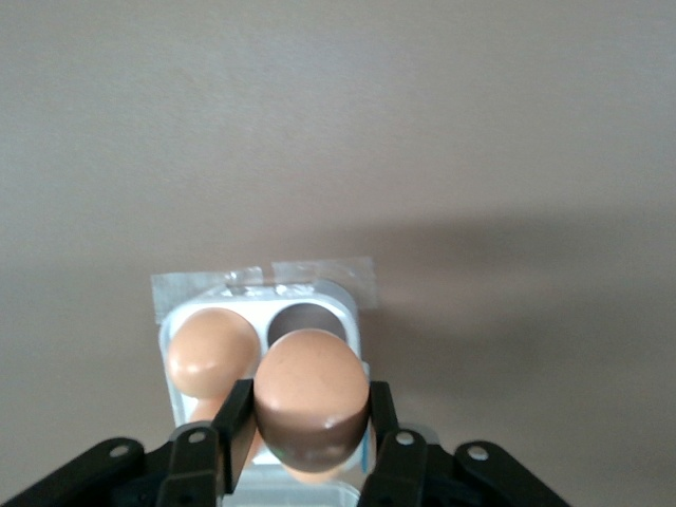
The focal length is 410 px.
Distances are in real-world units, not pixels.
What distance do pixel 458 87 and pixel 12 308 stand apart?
29.4 centimetres

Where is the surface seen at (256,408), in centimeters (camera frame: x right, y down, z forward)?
(-3.0, 5.4, 14.4)

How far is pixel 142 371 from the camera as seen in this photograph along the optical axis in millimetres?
254

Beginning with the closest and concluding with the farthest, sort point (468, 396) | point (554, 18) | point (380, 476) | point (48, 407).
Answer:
point (380, 476) → point (554, 18) → point (468, 396) → point (48, 407)

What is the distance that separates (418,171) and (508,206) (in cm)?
5.2

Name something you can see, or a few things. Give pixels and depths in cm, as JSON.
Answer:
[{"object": "box", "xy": [350, 317], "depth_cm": 20.4}, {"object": "egg", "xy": [311, 410], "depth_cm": 13.4}]

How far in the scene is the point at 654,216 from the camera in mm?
214

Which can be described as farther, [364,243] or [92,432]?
[92,432]

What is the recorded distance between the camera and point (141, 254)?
23.8cm

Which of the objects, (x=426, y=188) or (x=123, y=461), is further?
(x=426, y=188)

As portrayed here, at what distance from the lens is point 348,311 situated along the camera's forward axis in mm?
208

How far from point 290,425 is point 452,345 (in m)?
0.131

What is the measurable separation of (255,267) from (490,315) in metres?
0.137

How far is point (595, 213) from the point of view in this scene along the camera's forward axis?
0.709ft

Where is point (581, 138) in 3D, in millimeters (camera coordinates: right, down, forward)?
(124, -60, 209)

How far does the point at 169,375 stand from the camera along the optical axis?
18.5 centimetres

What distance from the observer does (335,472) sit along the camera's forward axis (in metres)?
0.173

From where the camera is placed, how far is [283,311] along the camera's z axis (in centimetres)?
20.2
